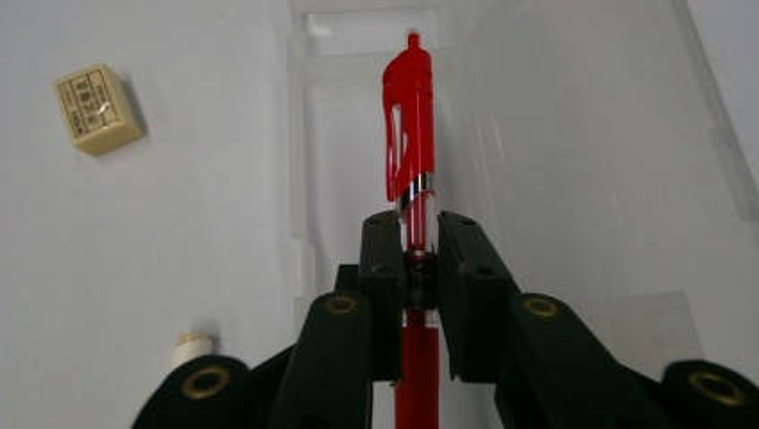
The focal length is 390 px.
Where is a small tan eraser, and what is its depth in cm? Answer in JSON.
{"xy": [95, 109], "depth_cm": 15.8}
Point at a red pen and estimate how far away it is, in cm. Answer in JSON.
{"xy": [407, 77], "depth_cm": 9.7}
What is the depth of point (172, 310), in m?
0.15
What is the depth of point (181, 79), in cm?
17.7
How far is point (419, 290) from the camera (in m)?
0.09
